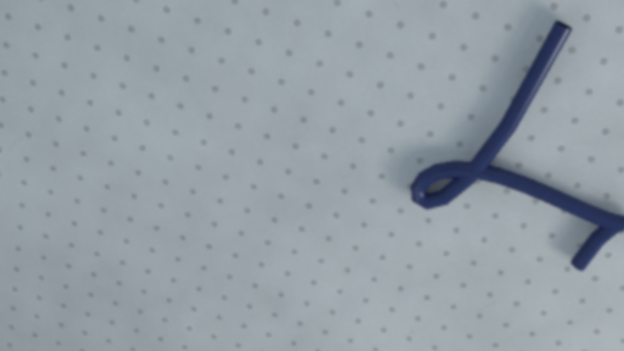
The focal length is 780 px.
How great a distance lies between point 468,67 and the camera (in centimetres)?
27.1

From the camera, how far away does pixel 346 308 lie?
0.328 meters

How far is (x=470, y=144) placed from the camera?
0.283m

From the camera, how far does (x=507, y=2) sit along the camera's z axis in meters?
0.258

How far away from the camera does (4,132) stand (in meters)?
0.325

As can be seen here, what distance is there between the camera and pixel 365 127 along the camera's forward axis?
0.949ft

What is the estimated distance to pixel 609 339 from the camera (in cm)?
30.7

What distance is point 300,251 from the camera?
32.0 cm
